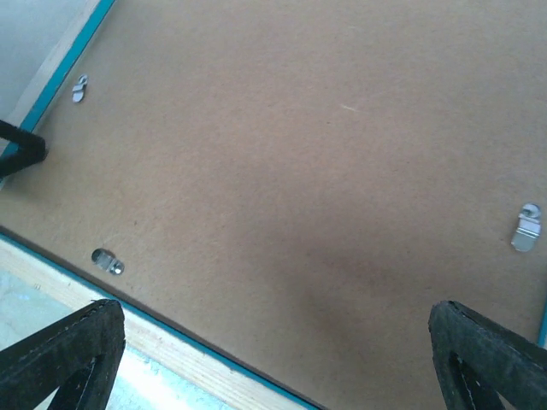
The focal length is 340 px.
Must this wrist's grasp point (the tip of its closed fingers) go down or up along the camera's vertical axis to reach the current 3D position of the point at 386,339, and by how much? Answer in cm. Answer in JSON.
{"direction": "down", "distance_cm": 2.9}

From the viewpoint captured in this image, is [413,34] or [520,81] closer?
[520,81]

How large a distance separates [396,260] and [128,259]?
146 millimetres

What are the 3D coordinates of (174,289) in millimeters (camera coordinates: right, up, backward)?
(-53, -47, -179)

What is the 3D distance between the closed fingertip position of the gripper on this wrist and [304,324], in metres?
0.071

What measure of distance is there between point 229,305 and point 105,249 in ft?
0.277

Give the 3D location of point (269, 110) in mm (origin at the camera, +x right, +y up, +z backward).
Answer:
(-2, 56, -201)

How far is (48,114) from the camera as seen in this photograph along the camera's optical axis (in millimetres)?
240

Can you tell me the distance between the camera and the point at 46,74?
251 mm

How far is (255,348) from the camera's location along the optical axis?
6.37 inches

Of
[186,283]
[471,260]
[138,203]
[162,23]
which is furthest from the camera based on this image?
[162,23]

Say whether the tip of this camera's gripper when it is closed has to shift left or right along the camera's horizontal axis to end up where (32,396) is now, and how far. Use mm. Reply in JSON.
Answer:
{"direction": "left", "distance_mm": 46}

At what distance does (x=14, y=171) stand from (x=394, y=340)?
0.239 m

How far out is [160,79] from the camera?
228mm

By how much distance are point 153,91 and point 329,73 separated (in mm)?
118

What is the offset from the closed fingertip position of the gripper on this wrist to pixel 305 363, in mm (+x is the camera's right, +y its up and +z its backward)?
(14, -42, -60)

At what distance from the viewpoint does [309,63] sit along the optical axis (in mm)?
206

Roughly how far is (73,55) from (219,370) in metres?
0.244

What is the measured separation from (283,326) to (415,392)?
0.210 feet

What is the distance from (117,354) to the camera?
9.2 cm

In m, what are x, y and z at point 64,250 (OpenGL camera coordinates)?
(-0.127, -0.029, -0.202)

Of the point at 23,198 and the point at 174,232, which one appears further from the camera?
the point at 23,198

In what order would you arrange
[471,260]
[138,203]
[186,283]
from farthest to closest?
1. [138,203]
2. [186,283]
3. [471,260]

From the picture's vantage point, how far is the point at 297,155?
0.189 meters

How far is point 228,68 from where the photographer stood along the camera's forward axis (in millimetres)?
218

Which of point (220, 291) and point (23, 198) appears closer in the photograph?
point (220, 291)

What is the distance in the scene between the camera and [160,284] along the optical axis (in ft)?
0.597
